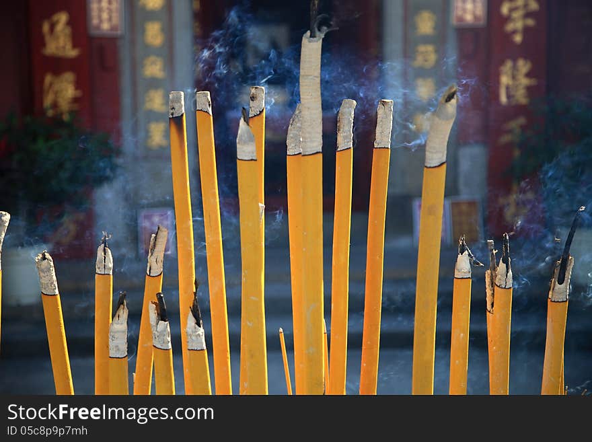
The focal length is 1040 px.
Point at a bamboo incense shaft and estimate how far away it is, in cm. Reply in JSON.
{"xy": [311, 212], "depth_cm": 65.0}
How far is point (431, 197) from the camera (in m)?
0.66
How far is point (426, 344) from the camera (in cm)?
70.4
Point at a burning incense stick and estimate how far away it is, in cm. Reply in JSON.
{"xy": [430, 243], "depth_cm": 67.3}
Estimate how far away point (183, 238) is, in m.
0.73
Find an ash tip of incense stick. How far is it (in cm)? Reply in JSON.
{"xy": [346, 124], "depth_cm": 68.6}
